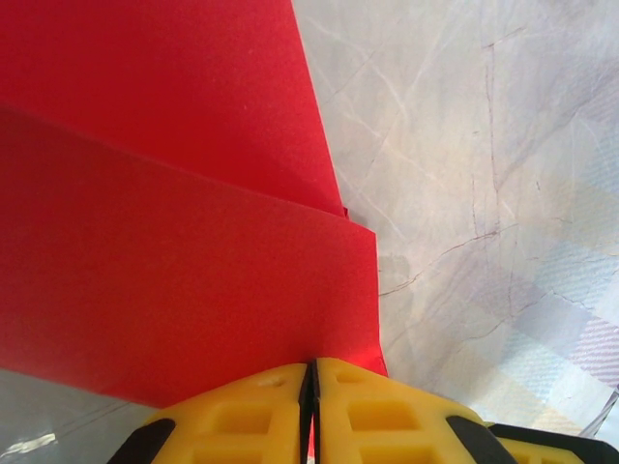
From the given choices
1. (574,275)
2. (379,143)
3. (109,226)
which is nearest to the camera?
(109,226)

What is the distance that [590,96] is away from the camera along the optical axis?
0.392ft

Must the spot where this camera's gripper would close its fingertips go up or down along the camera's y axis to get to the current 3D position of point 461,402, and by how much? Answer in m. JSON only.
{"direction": "down", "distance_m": 0.040}

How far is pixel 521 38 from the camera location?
0.088m

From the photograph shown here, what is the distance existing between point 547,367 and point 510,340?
0.298 feet

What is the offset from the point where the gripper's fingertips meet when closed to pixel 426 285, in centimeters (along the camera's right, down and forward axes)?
(3.4, -2.0, 1.6)

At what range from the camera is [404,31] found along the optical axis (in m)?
0.068

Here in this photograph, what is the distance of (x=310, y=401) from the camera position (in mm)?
81

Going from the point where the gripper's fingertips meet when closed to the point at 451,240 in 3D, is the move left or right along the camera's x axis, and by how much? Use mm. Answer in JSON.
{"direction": "right", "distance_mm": 40}

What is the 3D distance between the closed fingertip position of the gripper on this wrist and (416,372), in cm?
5.3

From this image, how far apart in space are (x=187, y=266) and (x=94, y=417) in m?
0.030

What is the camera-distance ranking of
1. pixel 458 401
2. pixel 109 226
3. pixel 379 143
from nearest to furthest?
pixel 109 226 < pixel 379 143 < pixel 458 401

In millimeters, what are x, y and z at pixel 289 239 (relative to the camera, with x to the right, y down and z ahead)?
(-3, 1, 72)

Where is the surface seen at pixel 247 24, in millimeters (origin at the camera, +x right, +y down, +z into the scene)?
(-8, -29, 53)

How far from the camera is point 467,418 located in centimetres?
6.3

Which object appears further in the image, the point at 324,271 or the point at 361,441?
the point at 324,271

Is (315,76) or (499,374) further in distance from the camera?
(499,374)

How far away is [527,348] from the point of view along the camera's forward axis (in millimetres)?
191

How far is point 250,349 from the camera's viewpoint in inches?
3.03

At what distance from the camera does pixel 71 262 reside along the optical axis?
5.3cm

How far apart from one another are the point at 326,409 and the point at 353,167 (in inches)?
1.76

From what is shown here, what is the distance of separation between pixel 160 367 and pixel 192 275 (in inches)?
0.71

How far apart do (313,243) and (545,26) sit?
0.079 meters

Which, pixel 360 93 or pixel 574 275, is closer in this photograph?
pixel 360 93

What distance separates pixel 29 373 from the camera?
0.179ft

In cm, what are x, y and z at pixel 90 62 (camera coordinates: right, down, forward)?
(-2.6, -2.1, 4.6)
